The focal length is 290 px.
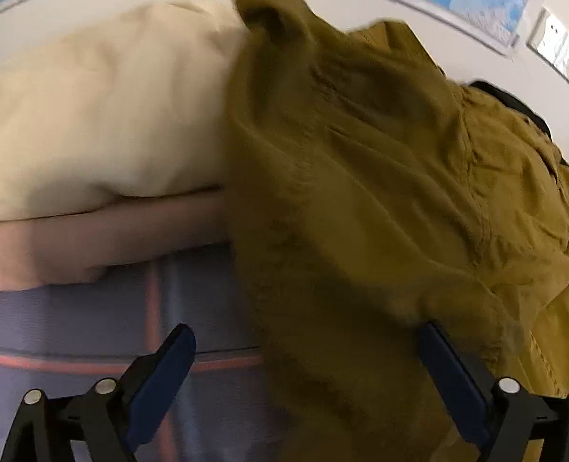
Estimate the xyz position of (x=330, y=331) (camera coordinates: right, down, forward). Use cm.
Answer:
(1.7, 3.7, 10.2)

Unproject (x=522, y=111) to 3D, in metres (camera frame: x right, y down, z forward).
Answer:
(0.318, -0.167, 0.277)

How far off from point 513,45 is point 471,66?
0.105 metres

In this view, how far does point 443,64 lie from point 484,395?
43.7 centimetres

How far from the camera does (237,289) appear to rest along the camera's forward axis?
133 mm

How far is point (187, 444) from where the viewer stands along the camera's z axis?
9.5 cm

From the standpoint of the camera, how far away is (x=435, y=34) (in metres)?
0.297

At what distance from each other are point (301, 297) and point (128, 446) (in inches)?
2.96

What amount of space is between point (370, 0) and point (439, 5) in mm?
102

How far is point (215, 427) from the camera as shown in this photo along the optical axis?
0.332ft

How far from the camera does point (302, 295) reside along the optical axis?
0.338ft

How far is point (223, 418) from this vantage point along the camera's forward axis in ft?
0.342

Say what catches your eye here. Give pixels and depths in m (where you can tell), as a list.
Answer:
- mustard jacket (377, 203)
- checked bed (66, 336): 0.104 m
- cream garment (66, 117)

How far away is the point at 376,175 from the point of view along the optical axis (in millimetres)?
123

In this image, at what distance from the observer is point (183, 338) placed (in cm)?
9.3
